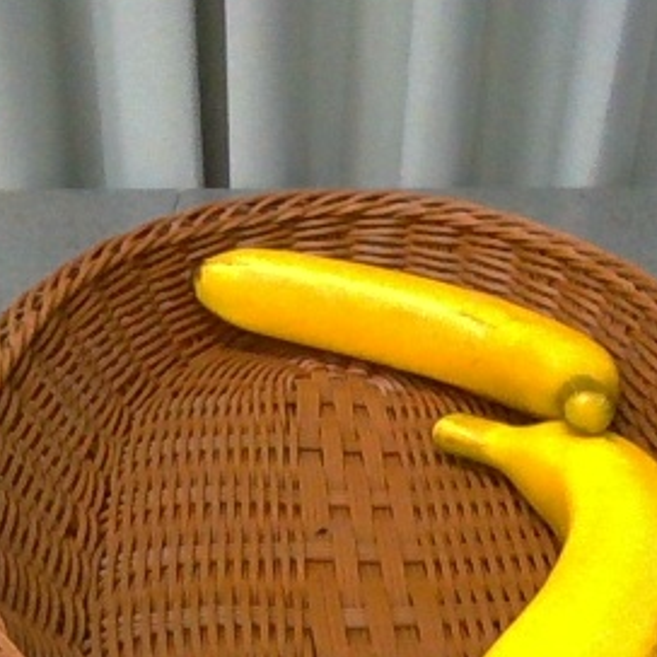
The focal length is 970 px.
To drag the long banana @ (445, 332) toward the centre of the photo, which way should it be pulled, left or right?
Left.
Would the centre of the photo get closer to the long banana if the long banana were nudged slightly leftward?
Yes.
